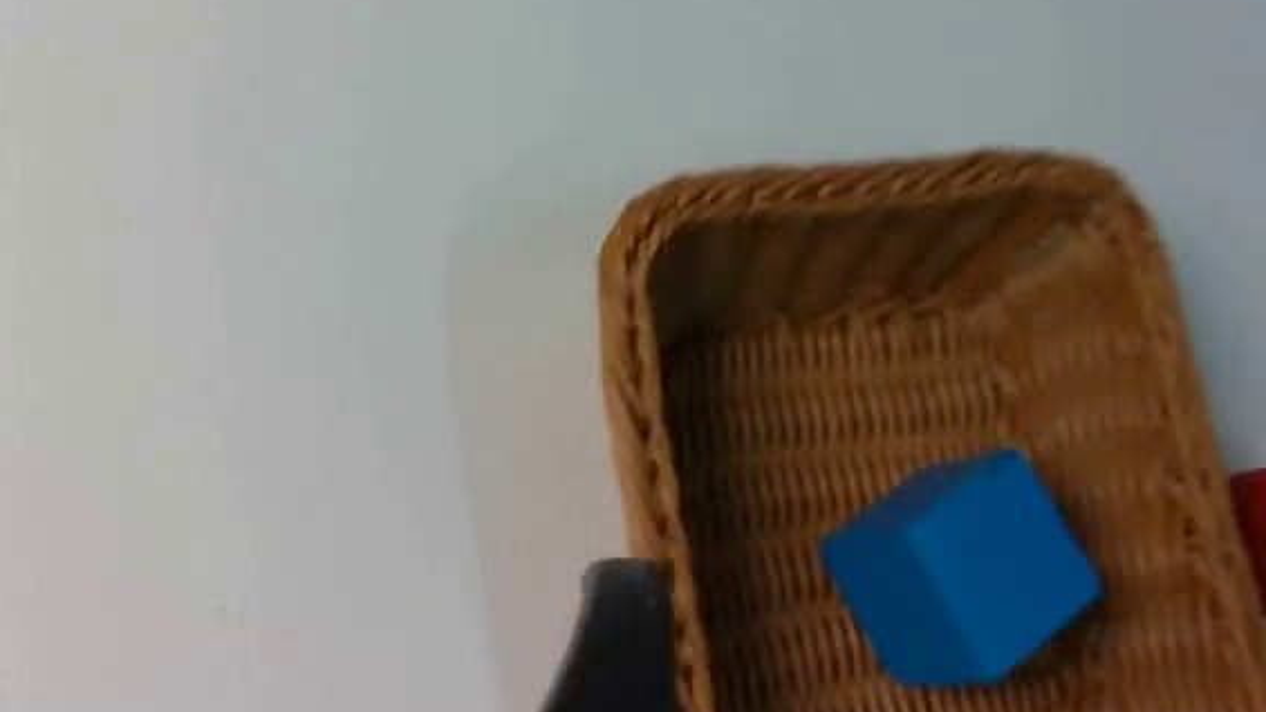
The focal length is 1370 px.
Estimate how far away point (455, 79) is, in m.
0.456
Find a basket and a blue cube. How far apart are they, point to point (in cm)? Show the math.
Basket: at (628, 280), depth ≈ 38.6 cm
Blue cube: at (957, 567), depth ≈ 39.8 cm
Difference in the image plane ≈ 12.6 cm
Depth difference = 39.8 - 38.6 = 1.2 cm
Total distance = √(difference in the image plane² + depth difference²) = √(12.6² + 1.2²) = 12.7 cm
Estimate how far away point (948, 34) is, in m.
0.529
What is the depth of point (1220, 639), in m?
0.426
